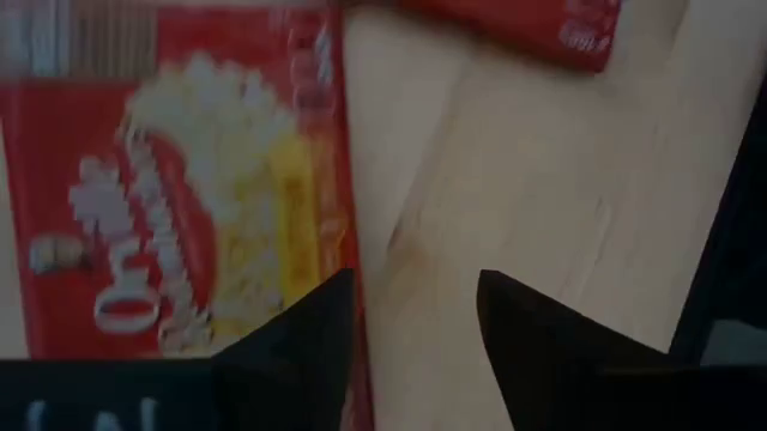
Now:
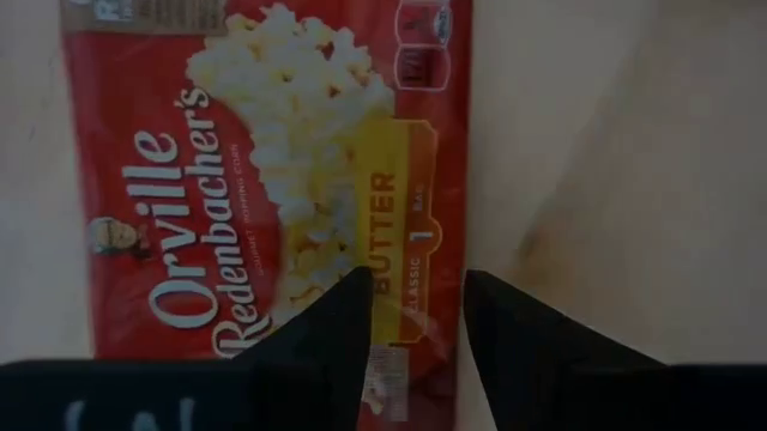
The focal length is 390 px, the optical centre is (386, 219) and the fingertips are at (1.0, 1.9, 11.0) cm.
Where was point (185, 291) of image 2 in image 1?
[129, 296]
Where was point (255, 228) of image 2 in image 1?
[192, 233]
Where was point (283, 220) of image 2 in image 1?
[216, 225]
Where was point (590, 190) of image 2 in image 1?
[433, 196]
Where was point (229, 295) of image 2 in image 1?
[171, 295]
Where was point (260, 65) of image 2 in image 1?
[189, 100]
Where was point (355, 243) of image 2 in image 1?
[277, 241]
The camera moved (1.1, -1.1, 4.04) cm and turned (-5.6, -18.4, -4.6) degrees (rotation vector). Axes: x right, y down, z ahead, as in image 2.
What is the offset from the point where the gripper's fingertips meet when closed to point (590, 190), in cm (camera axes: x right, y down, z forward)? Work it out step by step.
Same point in image 1: (433, 196)
Lens distortion: small, but the shift is too small to rely on once the turn is undone
Depth ≈ 10.6 cm
Right of the camera = (x − centre x) × depth / focal length = (590 − 386) × 10.6 / 390 = 5.5 cm
Down from the camera = (y − centre y) × depth / focal length = (190 − 219) × 10.6 / 390 = -0.8 cm
From the fingertips = (right, down, depth) − fingertips = (5.5, -0.8, 10.6) − (1.0, 1.9, 11.0) = (4.5, -2.7, -0.4) cm
Would closing now pinch that exact spot? no
